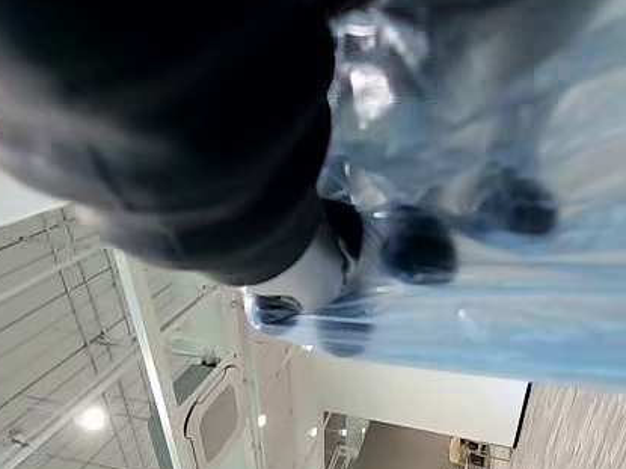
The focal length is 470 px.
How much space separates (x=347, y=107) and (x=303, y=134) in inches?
2.97

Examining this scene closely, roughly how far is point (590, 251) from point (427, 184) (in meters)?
0.049

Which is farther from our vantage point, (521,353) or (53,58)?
(521,353)

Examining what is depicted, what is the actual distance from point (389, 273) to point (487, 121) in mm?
51

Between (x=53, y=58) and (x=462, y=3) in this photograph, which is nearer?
(x=53, y=58)

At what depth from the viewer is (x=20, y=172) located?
0.075m

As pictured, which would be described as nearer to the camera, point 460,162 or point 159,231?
point 159,231

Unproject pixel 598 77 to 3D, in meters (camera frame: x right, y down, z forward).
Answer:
(0.074, -0.040, 0.130)

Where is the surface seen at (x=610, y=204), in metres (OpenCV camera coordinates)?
(0.075, -0.007, 0.122)

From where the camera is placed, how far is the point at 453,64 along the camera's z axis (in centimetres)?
13.9

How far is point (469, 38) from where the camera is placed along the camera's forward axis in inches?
5.34

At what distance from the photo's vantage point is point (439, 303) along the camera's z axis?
5.46 inches

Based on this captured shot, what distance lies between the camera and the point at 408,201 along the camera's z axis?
0.149m

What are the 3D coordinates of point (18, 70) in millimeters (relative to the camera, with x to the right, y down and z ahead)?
(-37, -20, 64)

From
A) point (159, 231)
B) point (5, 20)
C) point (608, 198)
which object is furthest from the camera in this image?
point (608, 198)

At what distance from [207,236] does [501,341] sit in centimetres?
9.7

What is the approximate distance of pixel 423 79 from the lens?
0.143 m

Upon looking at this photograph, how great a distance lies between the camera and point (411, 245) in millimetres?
144

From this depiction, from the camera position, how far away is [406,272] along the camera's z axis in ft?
0.461

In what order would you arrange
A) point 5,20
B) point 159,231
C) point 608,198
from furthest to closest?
point 608,198 → point 159,231 → point 5,20

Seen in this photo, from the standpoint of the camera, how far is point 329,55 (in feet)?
0.251

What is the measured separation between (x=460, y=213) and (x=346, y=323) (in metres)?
0.048

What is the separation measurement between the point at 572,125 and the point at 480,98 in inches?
1.00
